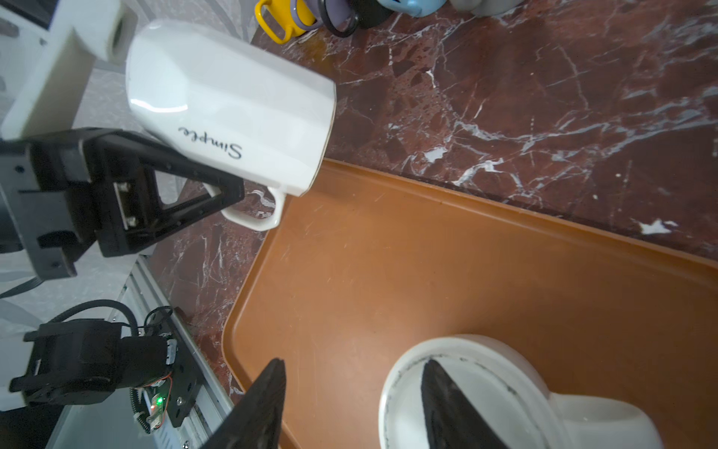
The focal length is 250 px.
Would translating the gripper in the image's +x direction increase its horizontal distance from the orange tray at x=392, y=262? True or false? Answer: false
In the direction the gripper is pointing, would moving 11 in take the fingertips beyond the orange tray at x=392, y=262? True or false? Answer: true
Look at the orange tray at x=392, y=262. Is the rounder white mug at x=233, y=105 closer to the camera than that, or farther? Answer: closer
In comparison with the rounder white mug, is the orange tray at x=392, y=262 positioned left or right in the photo? Answer: right
To place the orange tray at x=392, y=262 at the rounder white mug, would a person move it down or up in the picture? Answer: up
